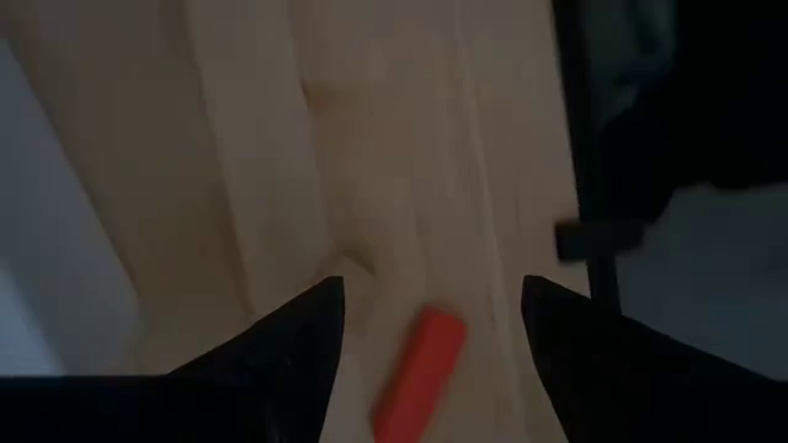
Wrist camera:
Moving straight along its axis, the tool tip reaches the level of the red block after 90 millimetres.
